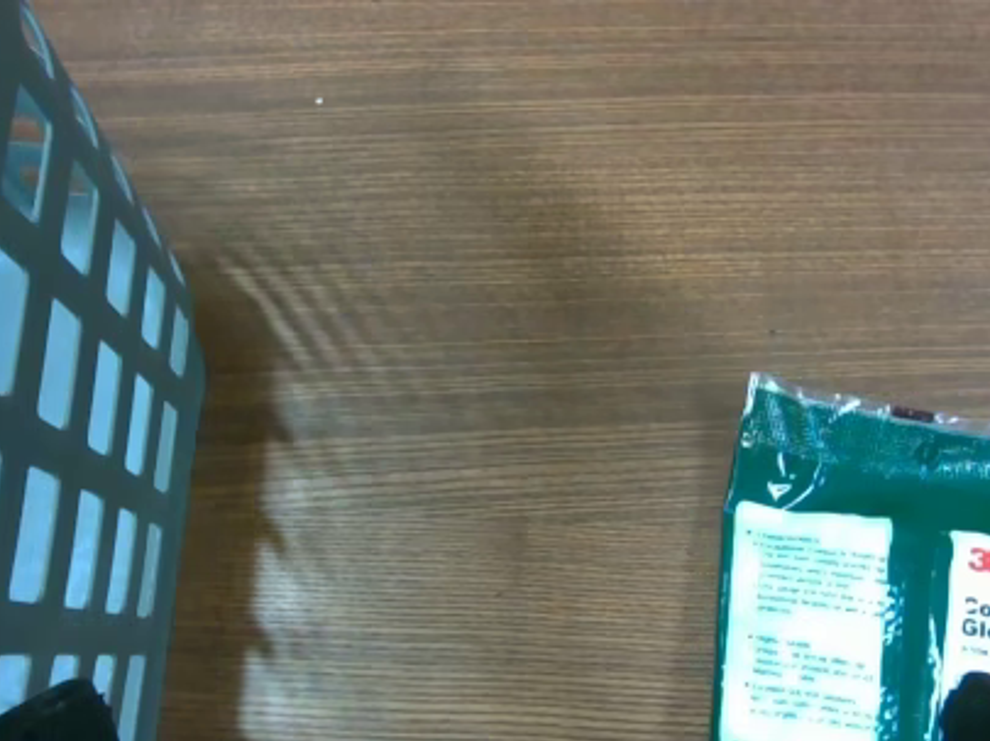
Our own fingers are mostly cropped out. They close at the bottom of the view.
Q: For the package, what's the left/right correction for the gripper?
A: Right by 12.9 centimeters
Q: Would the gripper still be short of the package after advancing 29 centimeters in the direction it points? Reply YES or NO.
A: NO
